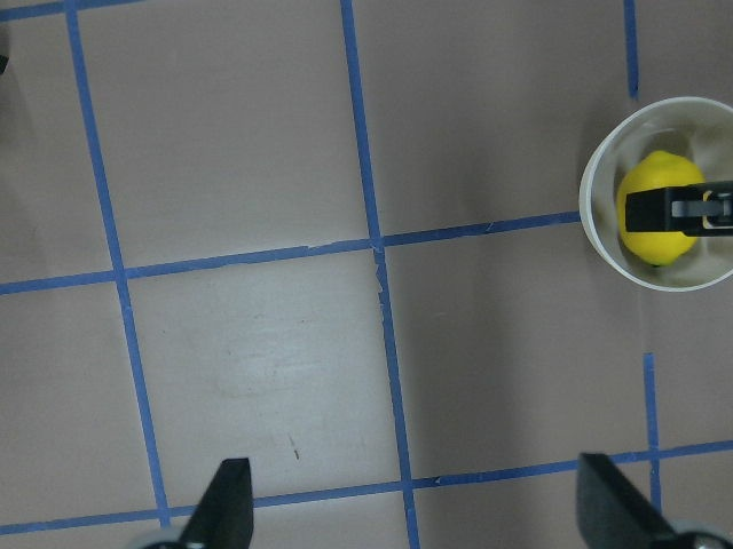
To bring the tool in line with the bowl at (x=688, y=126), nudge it right.
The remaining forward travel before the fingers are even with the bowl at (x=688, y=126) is 306mm.
